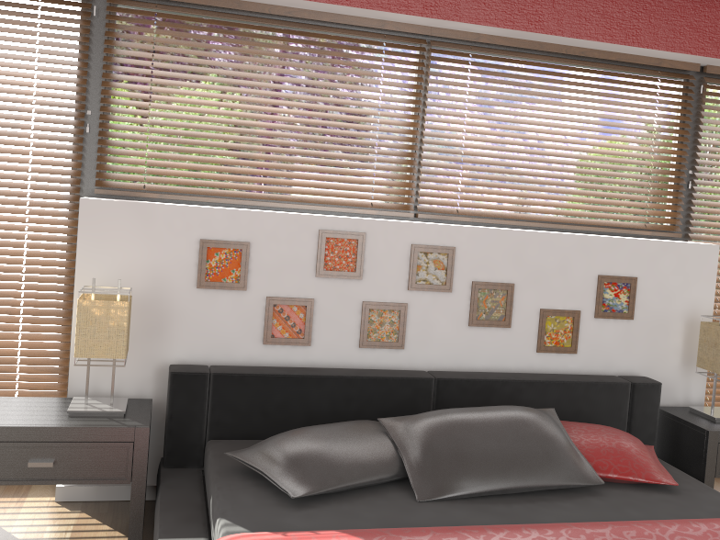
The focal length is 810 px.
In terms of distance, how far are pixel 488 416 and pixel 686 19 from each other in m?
2.22

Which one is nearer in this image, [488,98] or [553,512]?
[553,512]

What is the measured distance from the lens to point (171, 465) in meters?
3.19

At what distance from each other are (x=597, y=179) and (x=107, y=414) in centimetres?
251

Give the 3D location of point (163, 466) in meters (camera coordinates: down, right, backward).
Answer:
(0.76, -0.76, -3.19)

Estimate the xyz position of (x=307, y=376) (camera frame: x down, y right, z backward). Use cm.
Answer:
(43, -21, -328)

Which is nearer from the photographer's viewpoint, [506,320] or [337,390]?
[337,390]

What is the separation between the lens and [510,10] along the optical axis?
3.62 metres

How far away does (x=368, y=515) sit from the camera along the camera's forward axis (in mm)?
2540

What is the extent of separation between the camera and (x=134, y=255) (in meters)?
3.26

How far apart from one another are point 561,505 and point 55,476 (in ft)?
5.67

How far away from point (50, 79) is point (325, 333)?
1.55m

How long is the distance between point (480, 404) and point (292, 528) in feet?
4.21

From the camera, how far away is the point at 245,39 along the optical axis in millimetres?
3604

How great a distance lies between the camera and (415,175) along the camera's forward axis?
3815 millimetres

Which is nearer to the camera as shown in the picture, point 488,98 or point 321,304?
point 321,304

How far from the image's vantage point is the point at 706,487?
305 cm

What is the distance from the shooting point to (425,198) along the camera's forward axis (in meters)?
3.82

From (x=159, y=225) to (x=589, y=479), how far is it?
1.90 meters

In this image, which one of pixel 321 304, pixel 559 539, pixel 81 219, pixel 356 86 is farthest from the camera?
pixel 356 86

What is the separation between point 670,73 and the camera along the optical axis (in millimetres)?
4038

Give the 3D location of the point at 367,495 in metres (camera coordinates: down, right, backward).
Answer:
(0.74, 0.03, -2.71)

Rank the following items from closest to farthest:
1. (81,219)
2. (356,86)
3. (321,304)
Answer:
(81,219) → (321,304) → (356,86)
